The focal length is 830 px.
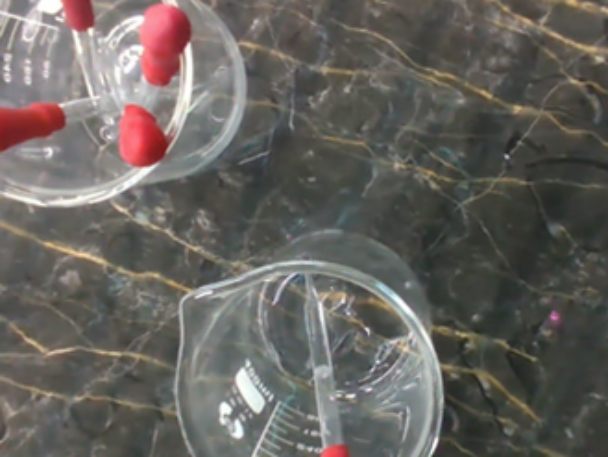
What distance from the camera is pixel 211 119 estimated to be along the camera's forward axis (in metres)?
0.35

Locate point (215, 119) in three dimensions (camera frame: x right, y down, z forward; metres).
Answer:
(-0.037, -0.045, 0.352)

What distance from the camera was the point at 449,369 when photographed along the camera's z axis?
1.175 feet

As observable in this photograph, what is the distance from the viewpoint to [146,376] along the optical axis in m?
0.38

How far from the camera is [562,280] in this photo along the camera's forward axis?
1.140 ft

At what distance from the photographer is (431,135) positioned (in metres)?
0.35

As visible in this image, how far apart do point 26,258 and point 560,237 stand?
232mm

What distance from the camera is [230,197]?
14.25 inches

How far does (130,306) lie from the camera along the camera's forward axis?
14.71 inches

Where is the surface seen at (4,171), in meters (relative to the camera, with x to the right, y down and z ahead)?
(-0.092, -0.017, 0.264)

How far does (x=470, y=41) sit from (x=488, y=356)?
5.22 inches

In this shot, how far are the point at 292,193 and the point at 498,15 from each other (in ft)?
0.36

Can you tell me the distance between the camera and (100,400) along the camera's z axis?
0.38 m

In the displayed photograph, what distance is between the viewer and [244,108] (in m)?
0.36

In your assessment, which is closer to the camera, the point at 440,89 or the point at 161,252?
the point at 440,89

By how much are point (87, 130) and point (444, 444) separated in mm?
201

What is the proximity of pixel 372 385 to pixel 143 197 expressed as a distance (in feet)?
0.42

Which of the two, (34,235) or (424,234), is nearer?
(424,234)

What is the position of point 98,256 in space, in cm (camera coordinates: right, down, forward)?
(-9.0, 1.2, 37.3)

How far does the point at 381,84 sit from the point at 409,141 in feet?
0.09
